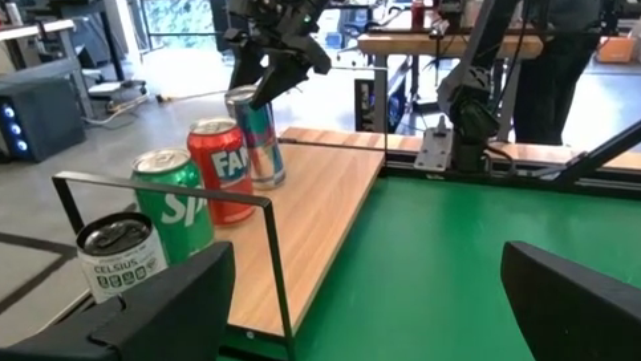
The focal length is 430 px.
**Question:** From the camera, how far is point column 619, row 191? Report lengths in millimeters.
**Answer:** 598

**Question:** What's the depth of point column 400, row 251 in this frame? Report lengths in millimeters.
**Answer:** 537

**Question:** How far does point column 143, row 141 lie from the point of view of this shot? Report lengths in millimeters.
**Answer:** 3244

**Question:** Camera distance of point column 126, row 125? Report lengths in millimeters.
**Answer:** 3624

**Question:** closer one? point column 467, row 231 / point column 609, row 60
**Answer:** point column 467, row 231

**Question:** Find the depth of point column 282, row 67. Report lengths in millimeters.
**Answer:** 571

